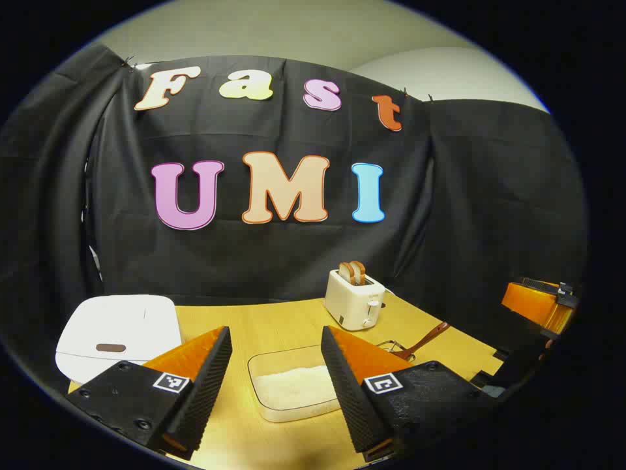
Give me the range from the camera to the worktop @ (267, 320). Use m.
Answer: 0.597 metres
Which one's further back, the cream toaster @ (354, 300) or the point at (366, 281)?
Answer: The point at (366, 281)
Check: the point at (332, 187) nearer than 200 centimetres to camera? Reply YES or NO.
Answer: YES
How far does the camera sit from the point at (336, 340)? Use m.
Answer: 0.120 metres
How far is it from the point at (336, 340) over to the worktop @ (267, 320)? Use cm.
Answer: 55.3 centimetres
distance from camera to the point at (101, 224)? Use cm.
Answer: 45.4 centimetres
